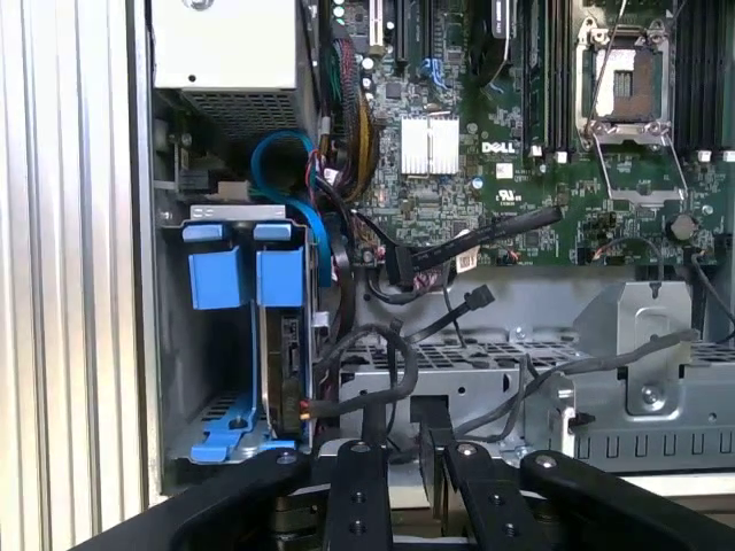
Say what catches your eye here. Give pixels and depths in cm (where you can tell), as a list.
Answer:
- disk (281, 346): 22.1 cm
- blue cable (286, 148)
- perforated cage (505, 363): 29.0 cm

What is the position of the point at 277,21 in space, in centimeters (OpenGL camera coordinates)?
(-4.0, 11.4, -19.8)

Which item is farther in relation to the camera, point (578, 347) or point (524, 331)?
point (524, 331)

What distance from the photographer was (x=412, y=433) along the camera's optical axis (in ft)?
0.903

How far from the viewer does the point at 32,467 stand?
363 mm

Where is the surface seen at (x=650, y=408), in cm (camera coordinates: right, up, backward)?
(17.9, -8.1, -28.5)

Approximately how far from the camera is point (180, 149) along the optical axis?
0.733 ft

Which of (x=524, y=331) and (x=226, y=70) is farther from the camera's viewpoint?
(x=524, y=331)

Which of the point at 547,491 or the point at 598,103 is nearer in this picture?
the point at 547,491

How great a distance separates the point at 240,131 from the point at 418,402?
0.634ft

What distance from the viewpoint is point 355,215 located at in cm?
34.8

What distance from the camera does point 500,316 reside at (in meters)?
0.371

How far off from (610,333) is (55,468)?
43.3 centimetres

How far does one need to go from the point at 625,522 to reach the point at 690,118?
1.237 ft

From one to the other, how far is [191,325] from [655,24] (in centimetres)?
40.6

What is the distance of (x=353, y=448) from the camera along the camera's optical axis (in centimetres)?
11.8

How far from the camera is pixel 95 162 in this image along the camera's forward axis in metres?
0.356

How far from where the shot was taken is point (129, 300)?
0.362 meters
